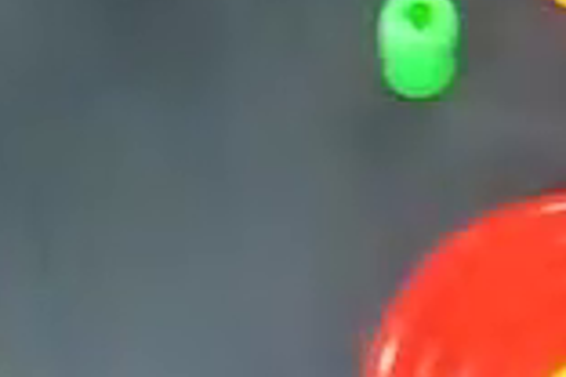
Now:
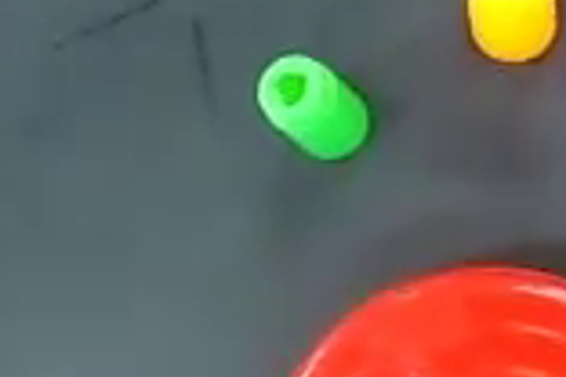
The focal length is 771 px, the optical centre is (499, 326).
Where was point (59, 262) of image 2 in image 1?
[121, 217]
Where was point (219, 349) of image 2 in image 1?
[308, 292]
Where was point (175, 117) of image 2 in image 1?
[250, 66]
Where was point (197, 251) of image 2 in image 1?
[280, 195]
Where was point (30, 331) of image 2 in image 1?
[86, 293]
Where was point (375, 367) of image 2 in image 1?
[486, 290]
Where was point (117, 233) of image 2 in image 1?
[189, 183]
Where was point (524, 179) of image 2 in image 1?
out of view
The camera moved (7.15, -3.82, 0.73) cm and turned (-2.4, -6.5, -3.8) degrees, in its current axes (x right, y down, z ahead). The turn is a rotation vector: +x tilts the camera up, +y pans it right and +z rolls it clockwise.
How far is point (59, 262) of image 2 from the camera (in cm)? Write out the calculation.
Match in image 1: (121, 217)
Lens distortion: too large to triangulate
Estimated depth ≈ 29.1 cm
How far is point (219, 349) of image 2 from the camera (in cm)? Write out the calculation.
Match in image 1: (308, 292)
Lens distortion: too large to triangulate
Estimated depth ≈ 28.9 cm
